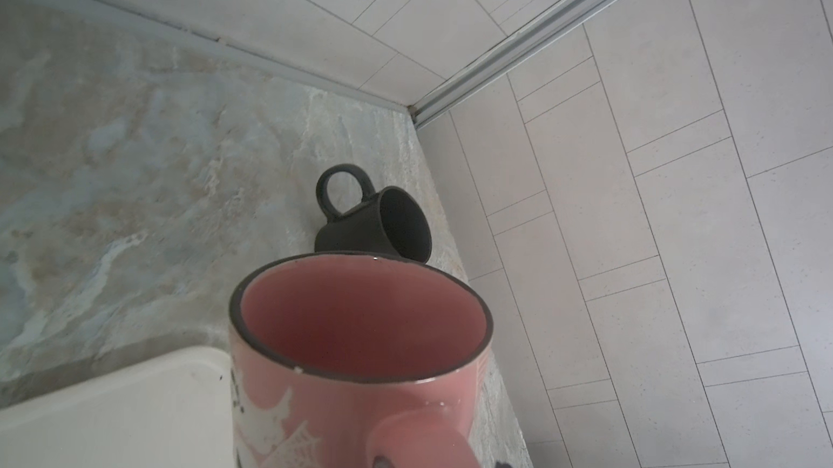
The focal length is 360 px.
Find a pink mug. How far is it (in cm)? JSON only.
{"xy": [325, 382], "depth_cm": 8.6}
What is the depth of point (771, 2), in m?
0.472
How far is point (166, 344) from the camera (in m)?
0.253
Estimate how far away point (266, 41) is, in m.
0.408
